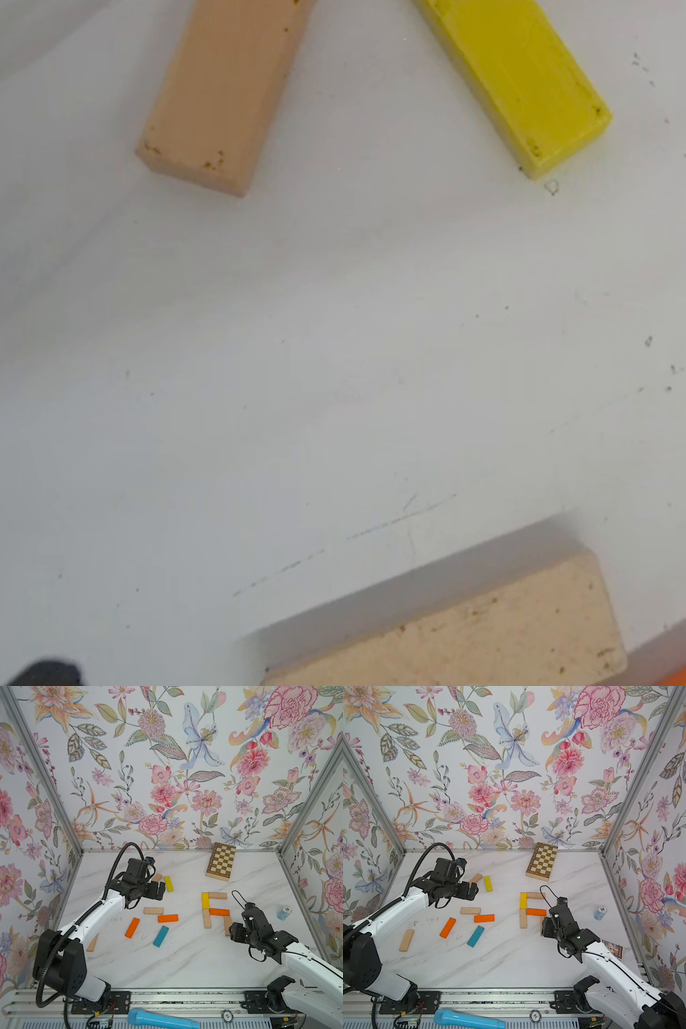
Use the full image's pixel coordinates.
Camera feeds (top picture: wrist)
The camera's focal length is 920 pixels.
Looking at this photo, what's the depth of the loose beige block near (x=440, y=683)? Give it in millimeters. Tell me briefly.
Depth: 244 mm.
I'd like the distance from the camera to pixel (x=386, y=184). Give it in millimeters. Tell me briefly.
Approximately 274 mm.
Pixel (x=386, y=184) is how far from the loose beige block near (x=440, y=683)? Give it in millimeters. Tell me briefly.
About 127 mm, straight-line.
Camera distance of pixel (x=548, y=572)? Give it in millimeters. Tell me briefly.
Roughly 244 mm from the viewpoint.
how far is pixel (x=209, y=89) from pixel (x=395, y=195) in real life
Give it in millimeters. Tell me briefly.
Close to 60 mm.
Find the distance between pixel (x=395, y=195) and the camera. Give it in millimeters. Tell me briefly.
273 mm, roughly.
